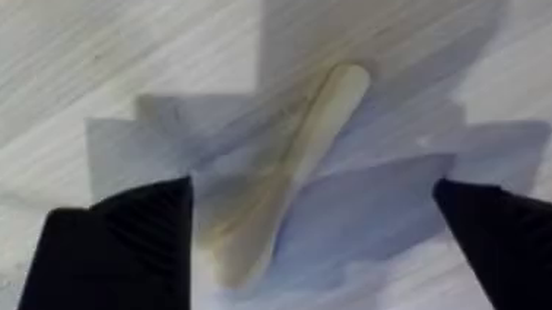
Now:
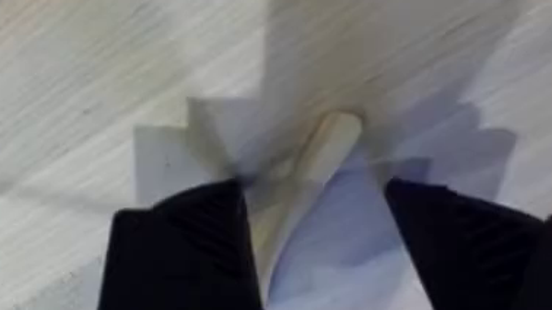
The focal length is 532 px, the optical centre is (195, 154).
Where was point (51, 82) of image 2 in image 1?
[64, 25]
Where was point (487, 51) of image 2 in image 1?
[492, 6]
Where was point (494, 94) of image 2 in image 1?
[499, 50]
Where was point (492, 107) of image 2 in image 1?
[500, 63]
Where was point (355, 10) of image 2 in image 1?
out of view
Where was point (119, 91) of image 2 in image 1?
[130, 37]
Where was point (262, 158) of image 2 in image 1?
[269, 111]
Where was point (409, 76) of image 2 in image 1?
[417, 29]
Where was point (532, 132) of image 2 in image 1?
[535, 91]
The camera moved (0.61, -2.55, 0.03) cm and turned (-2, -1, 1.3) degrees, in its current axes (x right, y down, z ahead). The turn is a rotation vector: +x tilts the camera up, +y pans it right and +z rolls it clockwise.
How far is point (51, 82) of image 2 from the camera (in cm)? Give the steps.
Match in image 1: (64, 25)
Lens distortion: small
With the camera's turn undone = (64, 25) rotated by (2, 1, -1.3) degrees = (70, 9)
Disparity in y = 9 − 82 = -73 px
Pixels from centre = 9 − 154 = -145 px
Depth = (focal length × move down − pixels from centre × move ahead) ÷ disparity = (532 × (-2.55) − (-145) × 0.03) ÷ (-73) = (-1356.6 − (-4.35)) ÷ (-73) = -1352.25 ÷ (-73) = 18.5 cm
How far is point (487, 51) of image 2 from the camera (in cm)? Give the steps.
Match in image 1: (492, 6)
Lens distortion: small
With the camera's turn undone = (492, 6) rotated by (2, 1, -1.3) degrees = (504, -23)
Disparity in y = -23 − 51 = -74 px
Pixels from centre = -23 − 154 = -177 px
Depth = (focal length × move down − pixels from centre × move ahead) ÷ disparity = (532 × (-2.55) − (-177) × 0.03) ÷ (-74) = (-1356.6 − (-5.31)) ÷ (-74) = -1351.29 ÷ (-74) = 18.3 cm
